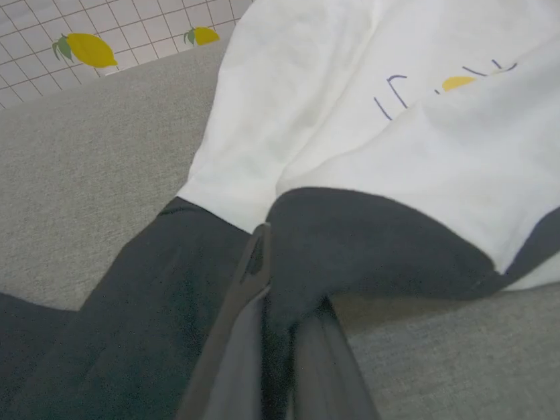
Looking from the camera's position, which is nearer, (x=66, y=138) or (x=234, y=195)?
(x=234, y=195)

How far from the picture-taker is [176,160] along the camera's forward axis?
19.3 cm

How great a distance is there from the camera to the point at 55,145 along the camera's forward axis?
0.23 meters

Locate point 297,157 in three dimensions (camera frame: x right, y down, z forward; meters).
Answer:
(0.009, -0.028, 0.172)

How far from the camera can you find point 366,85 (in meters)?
0.20

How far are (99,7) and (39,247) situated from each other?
27.37 inches

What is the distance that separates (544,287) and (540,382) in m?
0.04

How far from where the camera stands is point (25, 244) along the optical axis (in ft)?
0.57

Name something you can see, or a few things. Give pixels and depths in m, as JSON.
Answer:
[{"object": "white gridded backdrop", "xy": [5, 21], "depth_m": 0.617}]

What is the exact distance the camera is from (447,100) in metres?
0.17

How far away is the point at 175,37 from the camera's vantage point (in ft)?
2.40

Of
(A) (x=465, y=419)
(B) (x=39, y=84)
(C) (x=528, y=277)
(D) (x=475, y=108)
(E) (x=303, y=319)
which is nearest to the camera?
(E) (x=303, y=319)

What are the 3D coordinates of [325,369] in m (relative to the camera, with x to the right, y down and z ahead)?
(0.009, 0.030, 0.062)

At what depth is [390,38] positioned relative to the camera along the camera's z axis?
0.733ft

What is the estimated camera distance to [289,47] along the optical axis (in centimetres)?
21.7

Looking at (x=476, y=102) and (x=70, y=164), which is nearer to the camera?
(x=476, y=102)

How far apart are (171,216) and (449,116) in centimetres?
14.8

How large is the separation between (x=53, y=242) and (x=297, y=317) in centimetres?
16.0
